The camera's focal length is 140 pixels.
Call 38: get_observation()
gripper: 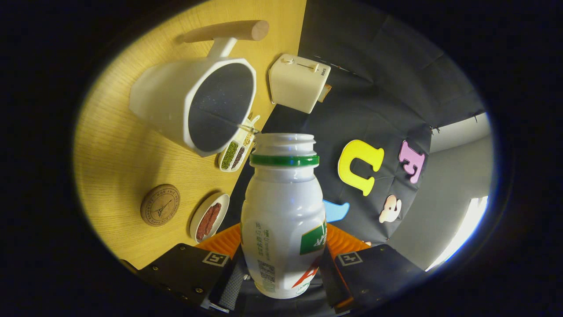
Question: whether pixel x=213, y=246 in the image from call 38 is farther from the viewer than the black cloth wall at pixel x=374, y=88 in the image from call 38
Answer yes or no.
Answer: no

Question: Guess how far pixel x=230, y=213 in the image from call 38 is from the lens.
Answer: 72.2 centimeters

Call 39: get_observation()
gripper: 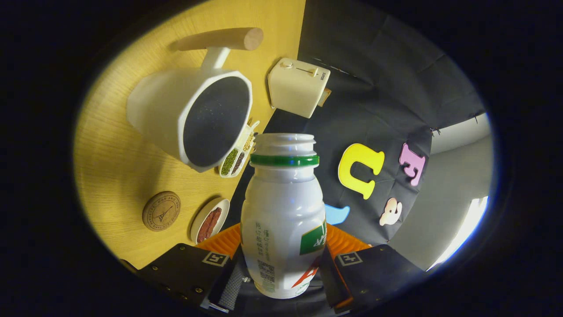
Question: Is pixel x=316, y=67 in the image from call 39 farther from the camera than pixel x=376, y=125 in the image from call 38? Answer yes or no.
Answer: no

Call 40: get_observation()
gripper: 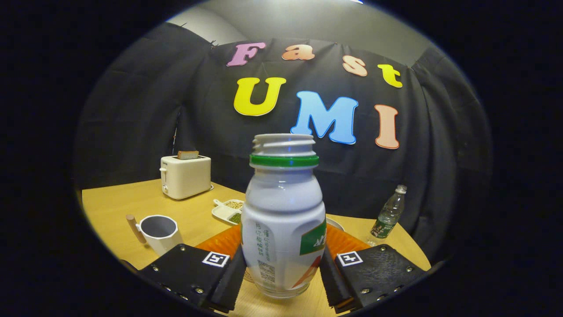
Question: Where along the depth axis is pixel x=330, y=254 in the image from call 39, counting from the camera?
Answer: 7.6 centimeters

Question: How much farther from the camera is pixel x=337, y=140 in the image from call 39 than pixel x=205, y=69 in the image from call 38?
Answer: 72.6 centimeters

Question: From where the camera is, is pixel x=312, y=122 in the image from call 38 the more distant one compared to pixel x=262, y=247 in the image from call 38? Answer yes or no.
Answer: yes

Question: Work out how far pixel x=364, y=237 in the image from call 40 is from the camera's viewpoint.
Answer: 36.3 centimeters

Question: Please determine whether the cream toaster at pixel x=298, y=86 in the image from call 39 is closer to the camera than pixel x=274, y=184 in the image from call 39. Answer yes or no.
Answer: no

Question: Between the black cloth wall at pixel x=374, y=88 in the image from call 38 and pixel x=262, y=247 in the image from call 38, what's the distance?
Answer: 123.2 centimeters

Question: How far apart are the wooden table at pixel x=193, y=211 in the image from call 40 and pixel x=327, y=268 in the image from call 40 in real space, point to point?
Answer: 46.9 centimeters

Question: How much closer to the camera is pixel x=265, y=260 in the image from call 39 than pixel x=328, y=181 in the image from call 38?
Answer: 69.8 centimeters

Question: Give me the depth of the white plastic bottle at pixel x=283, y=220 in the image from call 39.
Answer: 6.9 centimeters

